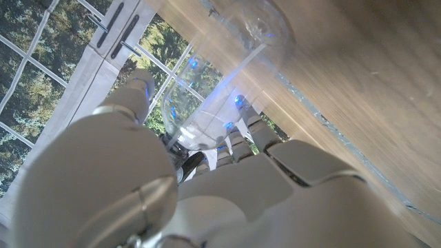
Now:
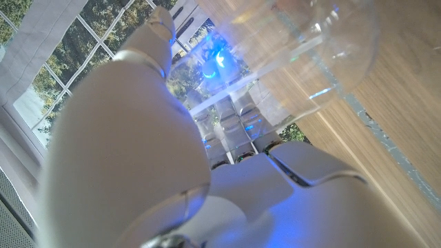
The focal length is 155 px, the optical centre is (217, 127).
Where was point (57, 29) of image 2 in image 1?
out of view
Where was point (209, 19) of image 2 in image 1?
[156, 16]
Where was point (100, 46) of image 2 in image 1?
[29, 62]
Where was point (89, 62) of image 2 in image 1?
[19, 83]
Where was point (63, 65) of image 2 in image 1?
out of view
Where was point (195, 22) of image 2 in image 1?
[141, 19]
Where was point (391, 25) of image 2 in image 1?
[329, 45]
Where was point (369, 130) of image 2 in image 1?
[327, 128]
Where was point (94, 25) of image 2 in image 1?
[12, 36]
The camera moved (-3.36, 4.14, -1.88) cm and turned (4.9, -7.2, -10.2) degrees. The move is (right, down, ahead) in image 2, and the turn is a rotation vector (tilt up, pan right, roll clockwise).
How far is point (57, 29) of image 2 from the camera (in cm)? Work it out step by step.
Match in image 1: out of view, so can't triangulate
Depth ≈ 53.1 cm
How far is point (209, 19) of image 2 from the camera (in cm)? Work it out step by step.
Match in image 1: (156, 16)
Lens distortion: small, but non-square pixels can throw off triangulation
Depth ≈ 46.2 cm
